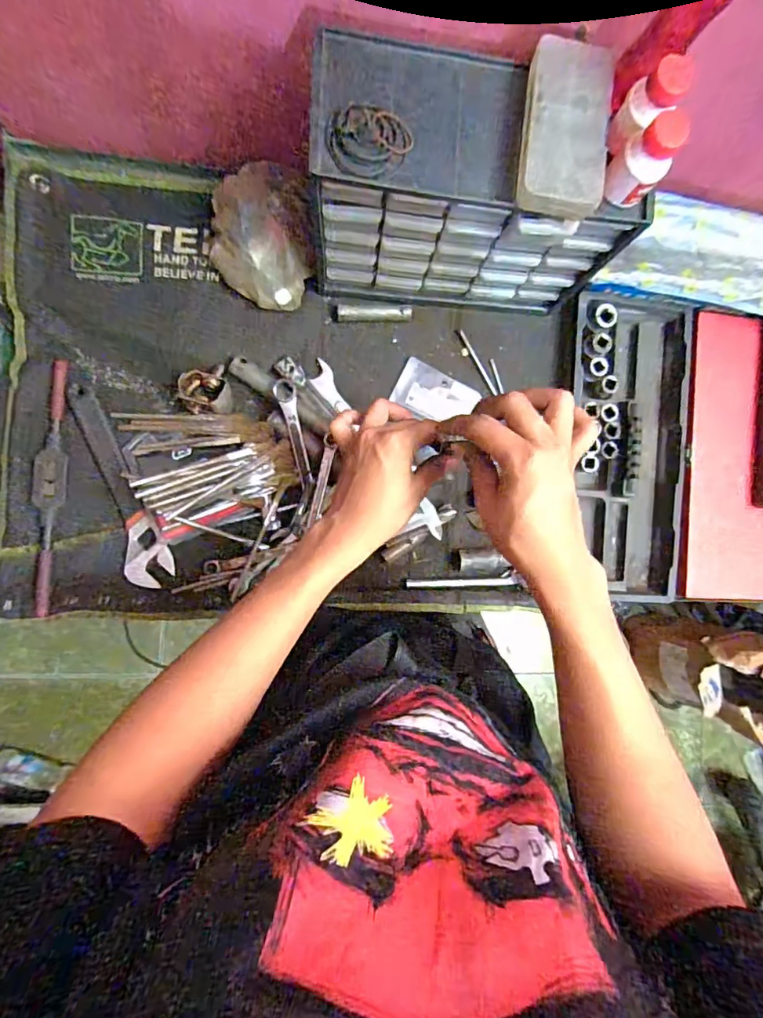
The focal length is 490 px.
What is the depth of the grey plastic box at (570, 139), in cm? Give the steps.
Opposite edges: (575, 39), (556, 218)
Real size across the view ≈ 14.6 cm
Size in the image = √((575 - 556)² + (218 - 39)²) = 180 px
Distance = focal length · real size / size in the image = 490 · 14.6 / 180 = 39.7 cm
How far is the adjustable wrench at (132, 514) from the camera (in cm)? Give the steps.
Opposite edges: (90, 388), (156, 589)
Real size across the view ≈ 23.7 cm
Size in the image = √((156 - 90)² + (589 - 388)²) = 212 px
Distance = focal length · real size / size in the image = 490 · 23.7 / 212 = 54.8 cm
